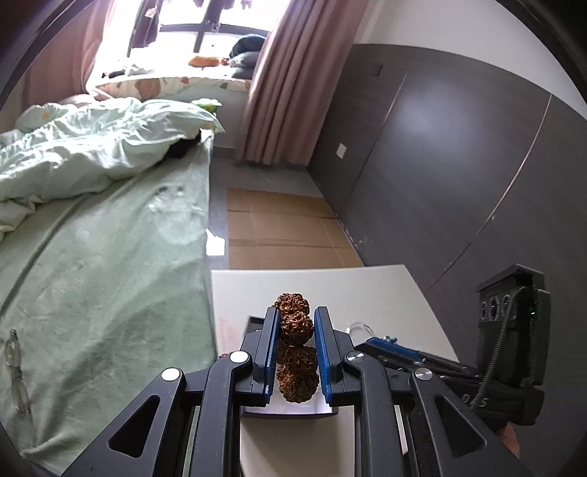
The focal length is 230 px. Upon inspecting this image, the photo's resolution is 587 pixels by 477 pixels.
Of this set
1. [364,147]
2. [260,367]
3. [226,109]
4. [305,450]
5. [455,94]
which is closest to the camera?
[260,367]

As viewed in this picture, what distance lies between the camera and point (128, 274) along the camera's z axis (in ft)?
0.950

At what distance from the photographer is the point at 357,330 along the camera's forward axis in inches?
13.96

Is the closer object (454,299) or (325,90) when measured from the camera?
(454,299)

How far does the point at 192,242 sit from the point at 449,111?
3.319 feet

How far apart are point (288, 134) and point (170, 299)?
153.6 centimetres

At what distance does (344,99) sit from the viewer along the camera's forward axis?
1.268 metres

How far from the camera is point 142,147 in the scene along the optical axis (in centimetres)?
45.8

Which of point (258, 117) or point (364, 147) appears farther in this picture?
point (258, 117)

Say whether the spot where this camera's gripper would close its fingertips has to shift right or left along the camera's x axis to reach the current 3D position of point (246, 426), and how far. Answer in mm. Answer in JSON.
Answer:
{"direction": "left", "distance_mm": 57}

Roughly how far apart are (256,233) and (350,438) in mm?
1007

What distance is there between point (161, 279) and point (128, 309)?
7.3 cm

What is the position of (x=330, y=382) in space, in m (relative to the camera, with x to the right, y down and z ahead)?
(0.013, 0.046, 0.072)

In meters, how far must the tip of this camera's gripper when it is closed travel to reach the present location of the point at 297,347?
0.020

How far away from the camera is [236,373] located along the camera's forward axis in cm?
7.2

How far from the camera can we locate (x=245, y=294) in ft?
1.118

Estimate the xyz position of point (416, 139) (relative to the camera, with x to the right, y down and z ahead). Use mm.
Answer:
(541, -517, 805)

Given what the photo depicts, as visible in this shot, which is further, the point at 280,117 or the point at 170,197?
the point at 280,117

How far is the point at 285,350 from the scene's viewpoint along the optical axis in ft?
0.389

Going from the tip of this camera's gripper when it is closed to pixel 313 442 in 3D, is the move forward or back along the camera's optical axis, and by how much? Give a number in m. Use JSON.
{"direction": "forward", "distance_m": 0.079}

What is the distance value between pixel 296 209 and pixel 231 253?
0.551 m

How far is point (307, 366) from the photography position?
0.113 metres

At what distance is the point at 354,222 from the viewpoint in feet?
4.134

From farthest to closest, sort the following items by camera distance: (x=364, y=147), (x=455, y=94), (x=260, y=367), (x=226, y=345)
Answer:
(x=364, y=147)
(x=455, y=94)
(x=226, y=345)
(x=260, y=367)

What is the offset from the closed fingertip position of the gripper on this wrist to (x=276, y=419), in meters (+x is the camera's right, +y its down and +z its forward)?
(-0.023, 0.165, 0.091)

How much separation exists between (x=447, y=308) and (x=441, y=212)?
367 millimetres

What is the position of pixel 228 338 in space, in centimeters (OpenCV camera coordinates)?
(-9.0, 11.3, 28.2)
